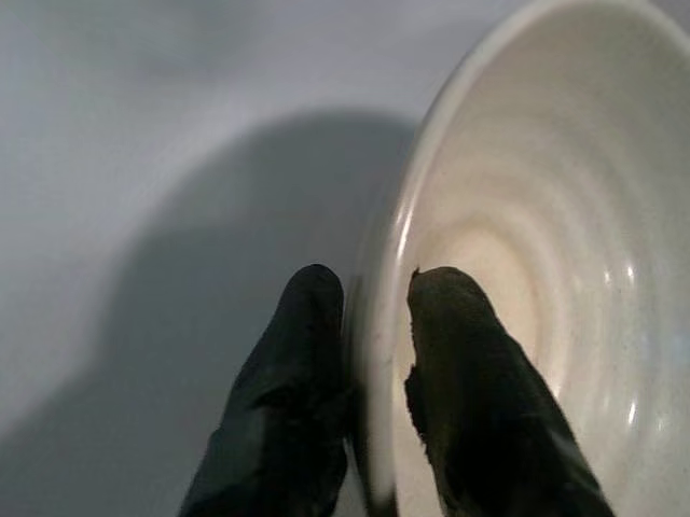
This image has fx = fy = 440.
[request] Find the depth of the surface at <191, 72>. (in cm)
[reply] Roughly 11.8 centimeters.
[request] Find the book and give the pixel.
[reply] No book visible.
